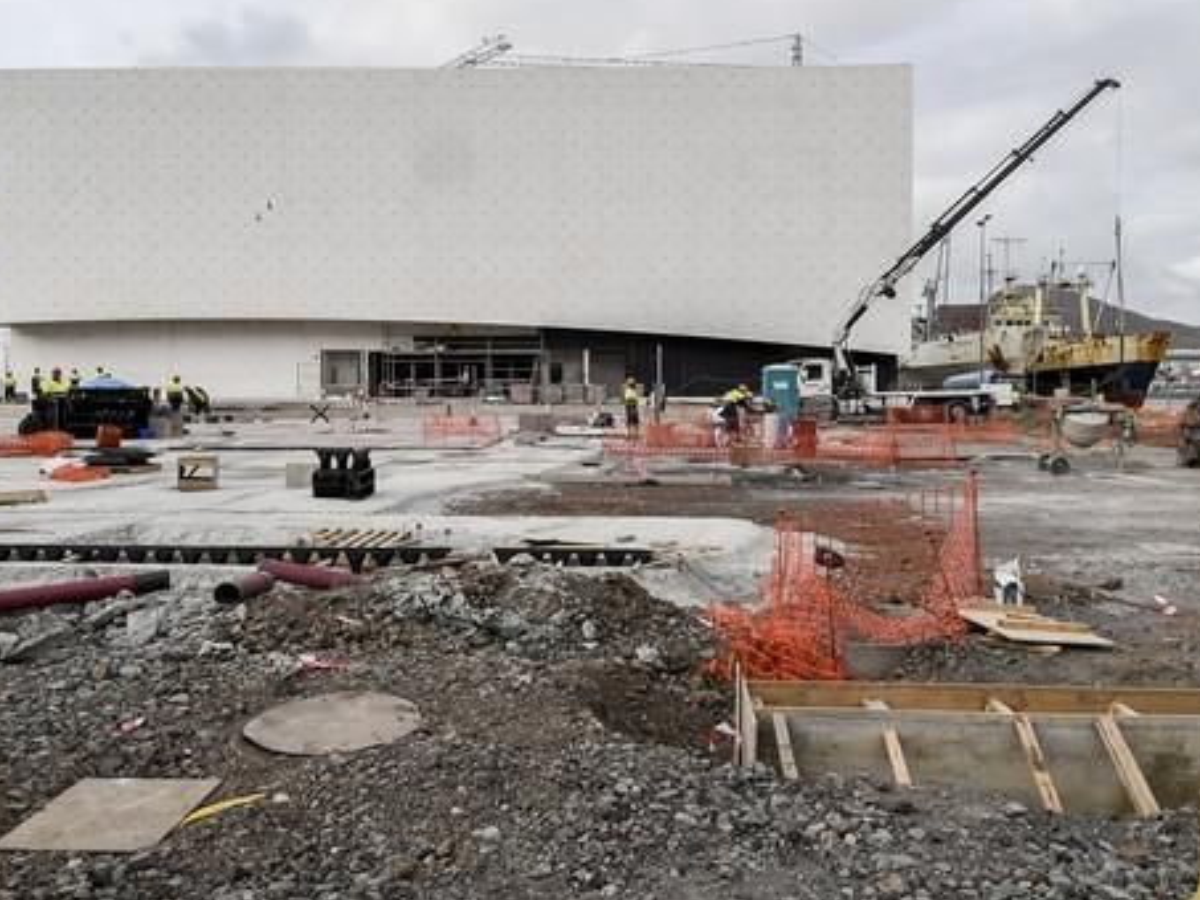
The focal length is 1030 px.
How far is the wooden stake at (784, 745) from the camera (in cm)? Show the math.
Endpoints: (777, 711), (790, 779)
True size ≈ 34.4 cm
Apparent size = √((790 − 777)² + (779 − 711)²) = 69 px
Depth = focal length × true size / apparent size = 1030 × 34.4 / 69 = 513.5 cm
